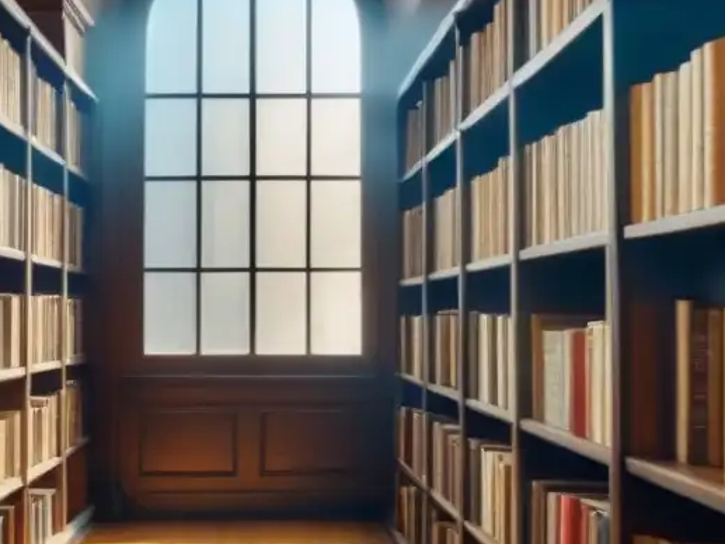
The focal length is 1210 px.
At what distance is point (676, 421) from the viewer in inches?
95.8

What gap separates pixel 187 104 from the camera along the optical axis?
7232 mm

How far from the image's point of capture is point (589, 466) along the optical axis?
348 cm

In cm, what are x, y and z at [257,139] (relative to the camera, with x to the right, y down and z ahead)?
(-64, -80, 728)

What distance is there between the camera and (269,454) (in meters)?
6.91

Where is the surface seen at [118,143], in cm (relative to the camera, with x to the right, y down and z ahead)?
(-144, -76, 705)

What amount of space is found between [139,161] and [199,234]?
1.85 ft

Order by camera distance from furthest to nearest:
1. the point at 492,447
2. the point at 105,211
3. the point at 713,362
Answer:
1. the point at 105,211
2. the point at 492,447
3. the point at 713,362

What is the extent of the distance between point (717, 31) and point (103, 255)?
485 cm

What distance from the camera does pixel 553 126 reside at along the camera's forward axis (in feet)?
12.2

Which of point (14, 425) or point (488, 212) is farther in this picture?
point (14, 425)

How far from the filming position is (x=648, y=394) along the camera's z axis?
2.48 meters

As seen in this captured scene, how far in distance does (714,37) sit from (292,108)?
15.7ft

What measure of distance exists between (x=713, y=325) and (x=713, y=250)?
360 millimetres

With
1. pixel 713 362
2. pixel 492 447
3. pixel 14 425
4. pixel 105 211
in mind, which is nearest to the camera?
pixel 713 362

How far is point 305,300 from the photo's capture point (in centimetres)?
721

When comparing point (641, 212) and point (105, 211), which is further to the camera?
point (105, 211)

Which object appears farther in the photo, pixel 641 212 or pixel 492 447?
pixel 492 447

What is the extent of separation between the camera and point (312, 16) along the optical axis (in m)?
7.29

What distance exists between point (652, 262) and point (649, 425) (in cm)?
33

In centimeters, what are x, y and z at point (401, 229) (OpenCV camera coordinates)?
(22, -24, 687)

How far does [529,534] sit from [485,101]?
1415 millimetres

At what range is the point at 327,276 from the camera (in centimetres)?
720
